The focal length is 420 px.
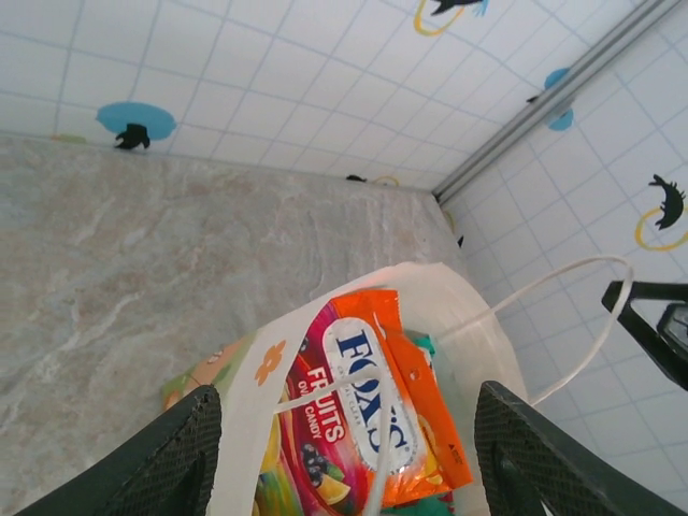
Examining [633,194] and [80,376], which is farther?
[633,194]

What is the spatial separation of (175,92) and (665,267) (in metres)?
0.741

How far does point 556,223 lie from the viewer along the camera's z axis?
0.766 meters

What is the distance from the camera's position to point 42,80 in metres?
0.435

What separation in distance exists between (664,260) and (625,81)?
0.298 metres

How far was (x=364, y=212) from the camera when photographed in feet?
2.396

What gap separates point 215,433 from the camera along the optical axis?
0.092 meters

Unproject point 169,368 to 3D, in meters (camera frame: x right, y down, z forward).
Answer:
(-0.173, 0.108, 0.418)

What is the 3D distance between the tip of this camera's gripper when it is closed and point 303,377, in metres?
0.174

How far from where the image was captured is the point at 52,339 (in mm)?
374

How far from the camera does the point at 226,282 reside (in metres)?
0.506

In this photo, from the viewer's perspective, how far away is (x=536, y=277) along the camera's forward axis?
0.793 meters

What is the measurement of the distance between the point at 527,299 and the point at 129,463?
84.3 centimetres

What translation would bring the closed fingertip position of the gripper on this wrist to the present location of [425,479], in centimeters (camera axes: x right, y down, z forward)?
(4.5, 9.0, 13.8)

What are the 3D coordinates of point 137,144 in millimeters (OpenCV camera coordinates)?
(-269, -151, 547)

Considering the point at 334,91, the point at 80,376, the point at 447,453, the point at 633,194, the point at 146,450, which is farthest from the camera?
the point at 633,194

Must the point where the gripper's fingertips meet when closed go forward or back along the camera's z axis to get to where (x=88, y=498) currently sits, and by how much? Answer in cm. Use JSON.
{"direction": "back", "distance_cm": 4.2}

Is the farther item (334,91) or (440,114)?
(440,114)

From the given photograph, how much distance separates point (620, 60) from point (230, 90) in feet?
2.069

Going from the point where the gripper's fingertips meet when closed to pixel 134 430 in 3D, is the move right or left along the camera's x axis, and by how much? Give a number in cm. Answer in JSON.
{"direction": "left", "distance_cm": 18.8}

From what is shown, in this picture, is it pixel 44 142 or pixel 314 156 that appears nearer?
pixel 44 142

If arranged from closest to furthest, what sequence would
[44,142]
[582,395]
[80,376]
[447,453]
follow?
[447,453]
[80,376]
[44,142]
[582,395]

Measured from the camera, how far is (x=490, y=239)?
86.9 centimetres

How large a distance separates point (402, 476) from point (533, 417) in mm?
183

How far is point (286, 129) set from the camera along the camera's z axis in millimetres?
622

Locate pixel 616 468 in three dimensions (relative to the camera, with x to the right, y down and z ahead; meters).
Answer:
(0.453, 0.344, 0.689)

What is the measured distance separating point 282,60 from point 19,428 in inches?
18.05
